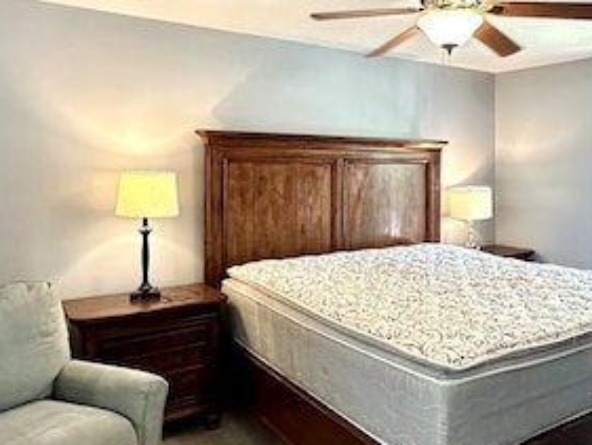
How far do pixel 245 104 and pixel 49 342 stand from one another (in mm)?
2008

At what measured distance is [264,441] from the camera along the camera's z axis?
3226mm

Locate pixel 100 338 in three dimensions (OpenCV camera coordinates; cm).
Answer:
(-97, 57, 308)

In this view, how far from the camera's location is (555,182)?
472 centimetres

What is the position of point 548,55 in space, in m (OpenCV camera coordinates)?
(2.15, -1.41, 4.35)

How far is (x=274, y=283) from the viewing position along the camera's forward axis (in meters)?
3.19

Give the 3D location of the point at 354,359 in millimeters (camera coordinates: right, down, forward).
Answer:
(259, 544, 2306)

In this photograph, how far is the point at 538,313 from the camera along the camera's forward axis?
2.41 meters

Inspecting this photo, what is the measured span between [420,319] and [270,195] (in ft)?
6.07

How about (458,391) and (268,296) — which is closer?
(458,391)

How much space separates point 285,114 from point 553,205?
255cm

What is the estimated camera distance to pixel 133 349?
318 cm

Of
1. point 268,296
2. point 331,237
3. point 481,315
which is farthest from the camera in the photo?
point 331,237

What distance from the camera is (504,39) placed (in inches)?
108

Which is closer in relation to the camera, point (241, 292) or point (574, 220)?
point (241, 292)

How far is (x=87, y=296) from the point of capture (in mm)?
3572

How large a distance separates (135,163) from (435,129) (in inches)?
103

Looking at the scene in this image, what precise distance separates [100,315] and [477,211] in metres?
3.08

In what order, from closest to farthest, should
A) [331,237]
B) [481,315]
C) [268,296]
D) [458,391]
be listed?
1. [458,391]
2. [481,315]
3. [268,296]
4. [331,237]

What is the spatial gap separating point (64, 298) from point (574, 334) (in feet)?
9.14

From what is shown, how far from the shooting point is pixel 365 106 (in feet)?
14.7

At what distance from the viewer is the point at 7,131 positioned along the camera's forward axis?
3267 millimetres

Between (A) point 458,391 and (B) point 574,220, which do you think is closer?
(A) point 458,391
